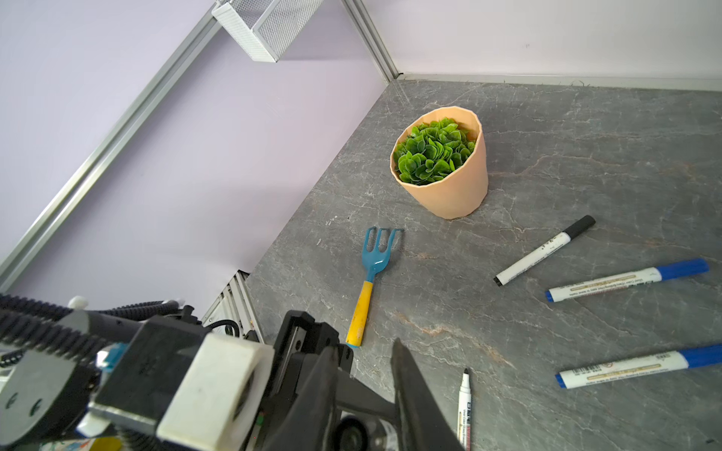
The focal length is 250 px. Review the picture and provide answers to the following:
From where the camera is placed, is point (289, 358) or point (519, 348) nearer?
point (289, 358)

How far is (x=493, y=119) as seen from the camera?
1.576 ft

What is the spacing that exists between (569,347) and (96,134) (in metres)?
0.81

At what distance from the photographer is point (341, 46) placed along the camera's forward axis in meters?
0.67

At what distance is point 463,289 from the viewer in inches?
14.60

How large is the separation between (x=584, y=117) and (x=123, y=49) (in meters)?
0.79

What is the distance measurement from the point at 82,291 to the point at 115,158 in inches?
11.52

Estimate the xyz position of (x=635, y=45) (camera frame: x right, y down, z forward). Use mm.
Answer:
(379, -226, 354)

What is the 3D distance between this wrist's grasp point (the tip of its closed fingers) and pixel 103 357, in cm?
10.5

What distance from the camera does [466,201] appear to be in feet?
1.26

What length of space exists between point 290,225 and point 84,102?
44.6cm

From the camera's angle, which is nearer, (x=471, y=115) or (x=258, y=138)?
(x=471, y=115)

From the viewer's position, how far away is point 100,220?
1.732 ft

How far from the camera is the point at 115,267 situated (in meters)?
0.57

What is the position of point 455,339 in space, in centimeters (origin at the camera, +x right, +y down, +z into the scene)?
(12.4, 15.9, 34.8)

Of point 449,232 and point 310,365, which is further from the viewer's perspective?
point 449,232

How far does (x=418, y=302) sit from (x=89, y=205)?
66.9cm

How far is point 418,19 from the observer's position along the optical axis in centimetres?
57.2

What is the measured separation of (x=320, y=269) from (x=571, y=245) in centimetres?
44.1

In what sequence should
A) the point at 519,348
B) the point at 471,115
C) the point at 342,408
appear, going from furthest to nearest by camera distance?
1. the point at 471,115
2. the point at 519,348
3. the point at 342,408

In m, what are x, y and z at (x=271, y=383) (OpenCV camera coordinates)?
(-0.055, 0.091, 0.148)

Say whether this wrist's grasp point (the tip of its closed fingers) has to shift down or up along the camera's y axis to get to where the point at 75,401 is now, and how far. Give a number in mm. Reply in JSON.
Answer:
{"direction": "down", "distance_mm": 33}

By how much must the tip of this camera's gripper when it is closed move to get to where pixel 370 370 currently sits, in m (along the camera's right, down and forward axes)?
(0.008, 0.175, 0.301)

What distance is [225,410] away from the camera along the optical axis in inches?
3.27

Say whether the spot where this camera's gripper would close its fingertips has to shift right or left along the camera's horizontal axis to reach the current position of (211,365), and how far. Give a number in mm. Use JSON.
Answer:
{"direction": "left", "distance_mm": 53}

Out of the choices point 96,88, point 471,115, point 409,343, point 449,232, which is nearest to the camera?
point 471,115

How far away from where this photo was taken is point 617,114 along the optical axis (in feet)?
1.18
